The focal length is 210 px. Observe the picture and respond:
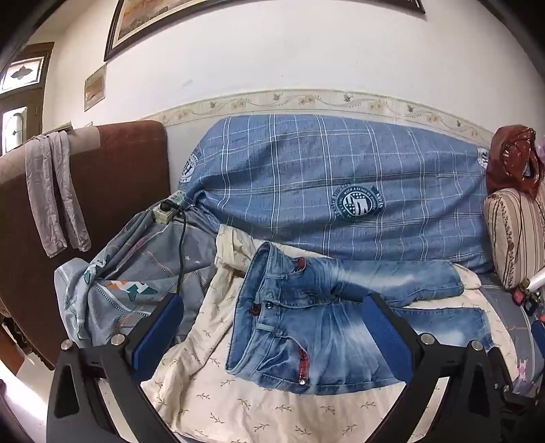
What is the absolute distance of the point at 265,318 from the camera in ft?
1.309

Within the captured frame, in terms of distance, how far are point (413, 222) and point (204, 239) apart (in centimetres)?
62.4

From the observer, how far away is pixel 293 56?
2.141 feet

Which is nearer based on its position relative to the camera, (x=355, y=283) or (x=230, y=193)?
(x=355, y=283)

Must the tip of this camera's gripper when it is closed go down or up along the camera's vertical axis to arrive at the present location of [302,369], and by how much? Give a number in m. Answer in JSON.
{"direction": "down", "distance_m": 0.187}

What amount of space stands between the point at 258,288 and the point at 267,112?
71.8 cm

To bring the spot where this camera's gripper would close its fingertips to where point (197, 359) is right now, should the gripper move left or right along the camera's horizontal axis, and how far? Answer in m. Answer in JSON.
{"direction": "left", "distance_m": 0.134}

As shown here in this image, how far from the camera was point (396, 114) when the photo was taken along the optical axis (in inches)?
26.46

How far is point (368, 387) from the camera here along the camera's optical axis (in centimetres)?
25.4

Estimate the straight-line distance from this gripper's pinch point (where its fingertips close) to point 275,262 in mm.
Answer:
403

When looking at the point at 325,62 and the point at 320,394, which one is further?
the point at 325,62

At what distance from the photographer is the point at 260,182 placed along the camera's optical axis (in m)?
0.631

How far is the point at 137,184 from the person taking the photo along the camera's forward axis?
2.489 ft

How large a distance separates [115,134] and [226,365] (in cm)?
85.9

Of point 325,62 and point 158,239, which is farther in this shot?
point 325,62

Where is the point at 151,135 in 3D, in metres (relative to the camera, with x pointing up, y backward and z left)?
(0.468, -0.785, 0.565)

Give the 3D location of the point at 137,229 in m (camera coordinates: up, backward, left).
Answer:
(0.013, -0.470, 0.351)

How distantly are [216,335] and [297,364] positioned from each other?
0.577 feet

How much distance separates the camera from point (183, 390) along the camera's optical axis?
0.266 m

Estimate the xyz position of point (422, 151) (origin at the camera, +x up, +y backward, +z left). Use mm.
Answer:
(267, -505, -484)

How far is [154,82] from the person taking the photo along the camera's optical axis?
778mm

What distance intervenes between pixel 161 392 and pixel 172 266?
293 millimetres

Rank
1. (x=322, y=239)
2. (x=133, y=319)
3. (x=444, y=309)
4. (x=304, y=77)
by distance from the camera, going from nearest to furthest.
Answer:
(x=133, y=319) < (x=444, y=309) < (x=322, y=239) < (x=304, y=77)

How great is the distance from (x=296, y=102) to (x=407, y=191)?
566mm

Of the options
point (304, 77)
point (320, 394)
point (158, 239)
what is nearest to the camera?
point (320, 394)

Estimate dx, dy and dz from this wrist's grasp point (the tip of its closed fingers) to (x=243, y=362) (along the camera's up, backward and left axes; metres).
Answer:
(-0.180, -0.172, 0.046)

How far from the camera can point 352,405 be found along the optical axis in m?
0.234
